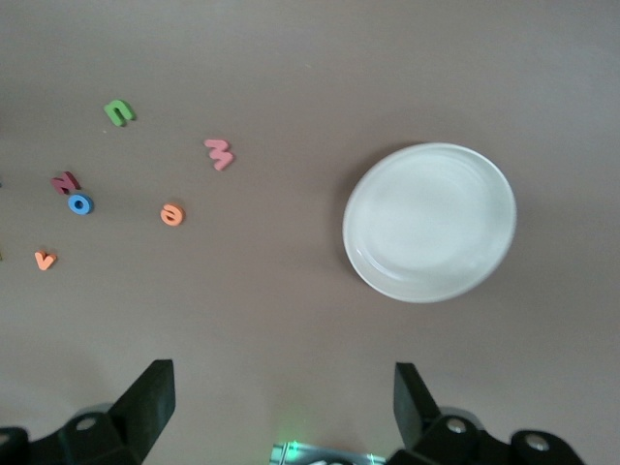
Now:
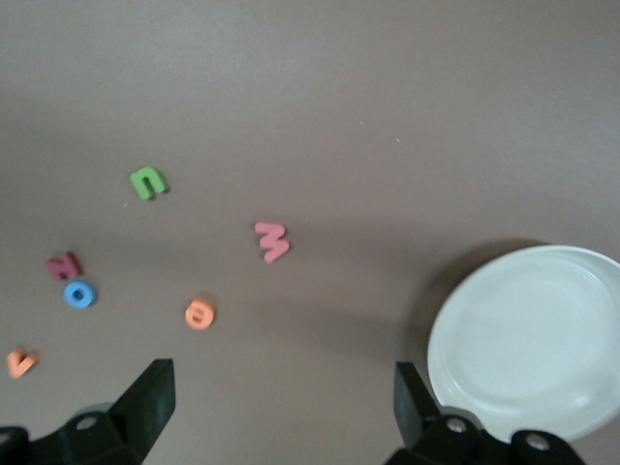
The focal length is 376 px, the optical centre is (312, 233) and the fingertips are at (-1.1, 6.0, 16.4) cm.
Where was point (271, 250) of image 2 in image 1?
[219, 161]
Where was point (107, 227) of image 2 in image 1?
[92, 150]
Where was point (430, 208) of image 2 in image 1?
[339, 120]
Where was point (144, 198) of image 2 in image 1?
[118, 125]
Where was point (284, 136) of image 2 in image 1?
[218, 68]
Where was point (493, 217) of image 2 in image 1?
[389, 124]
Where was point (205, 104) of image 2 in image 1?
[154, 45]
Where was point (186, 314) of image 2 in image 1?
[161, 215]
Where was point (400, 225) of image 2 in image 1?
[317, 134]
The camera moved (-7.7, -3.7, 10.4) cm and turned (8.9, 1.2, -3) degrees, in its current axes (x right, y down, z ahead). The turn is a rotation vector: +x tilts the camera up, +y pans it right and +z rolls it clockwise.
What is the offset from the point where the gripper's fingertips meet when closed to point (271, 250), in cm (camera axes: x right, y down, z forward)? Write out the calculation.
Same point in image 1: (219, 161)
Lens distortion: small
Without the rotation = (219, 161) rotated by (-8.9, -1.2, 3) degrees = (215, 215)
Parallax in x = 215 - 271 = -56 px
Pixels from centre = 215 - 312 = -97 px
Depth = (focal length * move right - pixels from centre * move ahead) / parallax = (376 * (-7.7) - (-97) * 10.4) / (-56) = (-2895.2 - (-1008.8)) / (-56) = -1886.4 / (-56) = 33.7 cm
Right of the camera = (x - centre x) * depth / focal length = (271 - 312) * 33.7 / 376 = -3.7 cm
Down from the camera = (y - centre y) * depth / focal length = (250 - 233) * 33.7 / 376 = 1.5 cm
Offset = (right, down, depth) - fingertips = (-3.7, 1.5, 33.7) - (-1.1, 6.0, 16.4) = (-2.6, -4.5, 17.3) cm
Would closing now pinch that exact spot? no
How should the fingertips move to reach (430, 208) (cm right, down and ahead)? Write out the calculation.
Same point in image 1: (339, 120)
Lens distortion: small
Without the rotation = (339, 120) rotated by (-8.9, -1.2, 3) degrees = (334, 183)
Parallax in x = 334 - 430 = -96 px
Pixels from centre = 334 - 312 = 22 px
Depth = (focal length * move right - pixels from centre * move ahead) / parallax = (376 * (-7.7) - 22 * 10.4) / (-96) = (-2895.2 - 228.8) / (-96) = -3124 / (-96) = 32.5 cm
Right of the camera = (x - centre x) * depth / focal length = (430 - 312) * 32.5 / 376 = 10.2 cm
Down from the camera = (y - centre y) * depth / focal length = (208 - 233) * 32.5 / 376 = -2.2 cm
Offset = (right, down, depth) - fingertips = (10.2, -2.2, 32.5) - (-1.1, 6.0, 16.4) = (11.3, -8.2, 16.1) cm
Would closing now pinch that exact spot? no
